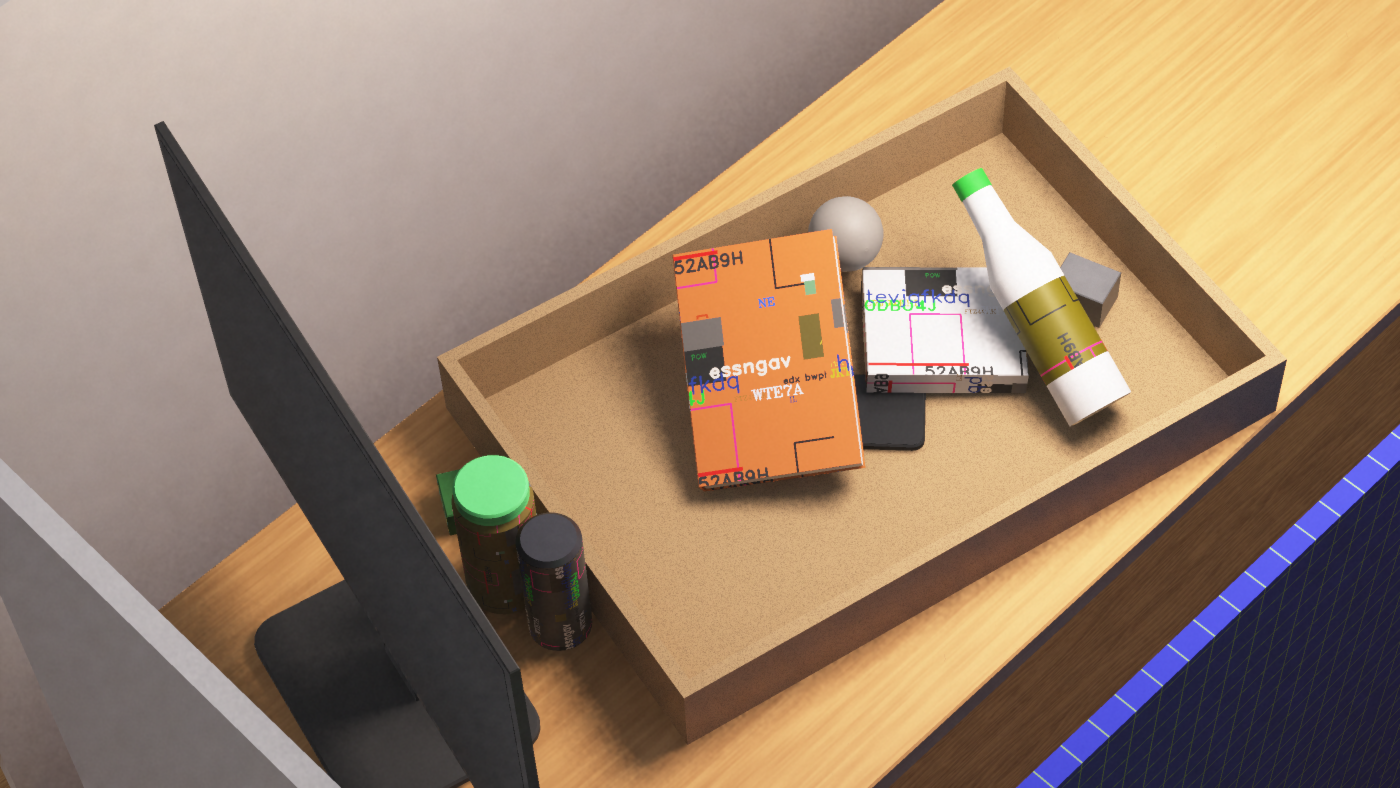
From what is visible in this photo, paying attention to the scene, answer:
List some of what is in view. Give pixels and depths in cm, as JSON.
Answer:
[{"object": "monitor", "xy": [400, 607], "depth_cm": 213.2}, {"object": "bottle", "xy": [1042, 307], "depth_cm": 244.0}]

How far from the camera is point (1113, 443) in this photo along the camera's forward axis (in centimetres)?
238.3

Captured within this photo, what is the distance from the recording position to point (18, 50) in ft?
7.80

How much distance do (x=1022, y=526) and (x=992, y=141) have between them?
45.8 cm

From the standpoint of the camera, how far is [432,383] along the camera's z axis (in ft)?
10.36

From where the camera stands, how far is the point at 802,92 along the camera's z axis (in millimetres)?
3378

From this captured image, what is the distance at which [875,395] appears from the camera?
249.9 centimetres

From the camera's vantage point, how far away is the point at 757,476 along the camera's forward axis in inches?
95.42

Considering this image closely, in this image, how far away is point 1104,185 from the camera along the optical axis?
2548mm

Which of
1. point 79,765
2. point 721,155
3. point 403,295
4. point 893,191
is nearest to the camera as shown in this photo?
point 79,765

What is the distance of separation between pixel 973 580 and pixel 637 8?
0.89 meters

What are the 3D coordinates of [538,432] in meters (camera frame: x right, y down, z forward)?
(-0.140, 0.033, 2.498)

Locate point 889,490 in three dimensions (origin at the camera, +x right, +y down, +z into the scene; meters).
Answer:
(0.161, 0.082, 2.450)

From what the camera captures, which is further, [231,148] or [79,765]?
[231,148]

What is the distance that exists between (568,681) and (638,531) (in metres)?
0.15

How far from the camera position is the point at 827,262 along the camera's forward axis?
96.35 inches

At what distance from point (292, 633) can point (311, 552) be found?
0.09 m

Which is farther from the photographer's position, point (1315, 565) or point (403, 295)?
point (403, 295)
